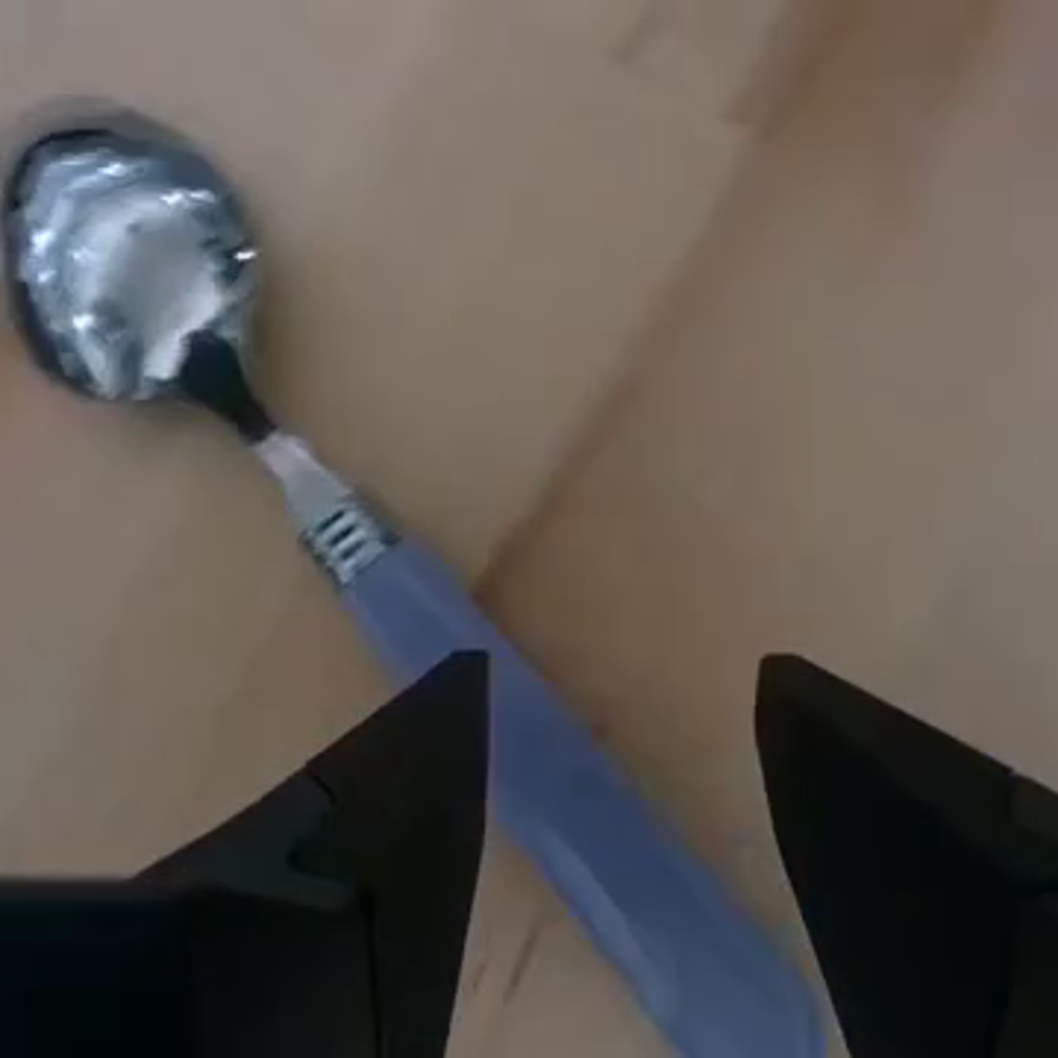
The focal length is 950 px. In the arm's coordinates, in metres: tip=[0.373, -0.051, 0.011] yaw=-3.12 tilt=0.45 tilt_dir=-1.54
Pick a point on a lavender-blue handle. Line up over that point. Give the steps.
Lavender-blue handle: pixel (724, 997)
Where the gripper would land: (624, 691)
Error right in the picture ≈ 0.012 m
Error up in the picture ≈ -0.040 m
Picture right, in the arm's axes = (cos(yaw), sin(yaw)) = (cos(-3.12), sin(-3.12)) = (-1.000, -0.022)
Picture up, in the arm's axes = (-sin(yaw), cos(yaw)) = (0.022, -1.000)
Move = error right · picture right + error up · picture up = 0.012 · (-1.000, -0.022) + (-0.040) · (0.022, -1.000) = (-0.013, 0.040) m
New position = tip + move = (0.373, -0.051) + (-0.013, 0.040) = (0.360, -0.011) m
Distance to move = √((-0.013)² + 0.040²) = 0.042 m
Lined up before moving (within 0.02 m)? 0.042 ≥ 0.02, so no
